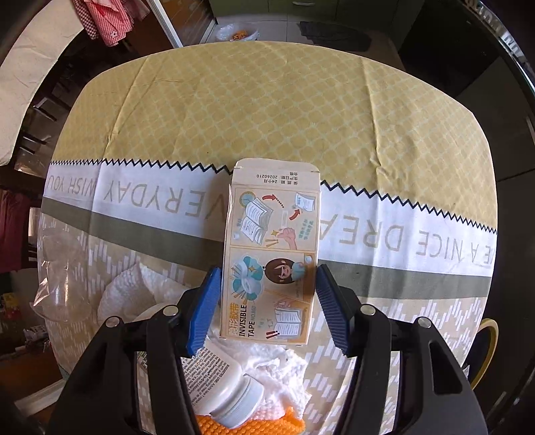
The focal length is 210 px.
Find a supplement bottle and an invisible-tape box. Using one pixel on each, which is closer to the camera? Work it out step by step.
Supplement bottle: pixel (224, 388), depth ≈ 7.8 cm
Invisible-tape box: pixel (271, 254), depth ≈ 11.9 cm
Compare the depths: 7.8 < 11.9
Closer: supplement bottle
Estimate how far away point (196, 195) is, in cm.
14.1
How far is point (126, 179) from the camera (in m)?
0.15
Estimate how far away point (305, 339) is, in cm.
11.2
